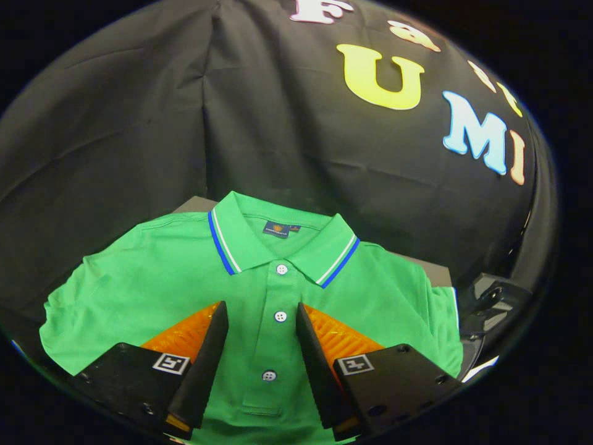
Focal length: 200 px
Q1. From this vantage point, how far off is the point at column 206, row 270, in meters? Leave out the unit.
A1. 0.163

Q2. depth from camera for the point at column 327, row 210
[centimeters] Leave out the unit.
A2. 81.7

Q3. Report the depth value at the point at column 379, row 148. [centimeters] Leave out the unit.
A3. 63.1

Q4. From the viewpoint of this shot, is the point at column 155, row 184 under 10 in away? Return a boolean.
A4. false

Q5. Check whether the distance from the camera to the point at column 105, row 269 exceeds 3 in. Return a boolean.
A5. true

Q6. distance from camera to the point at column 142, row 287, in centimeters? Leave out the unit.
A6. 13.3

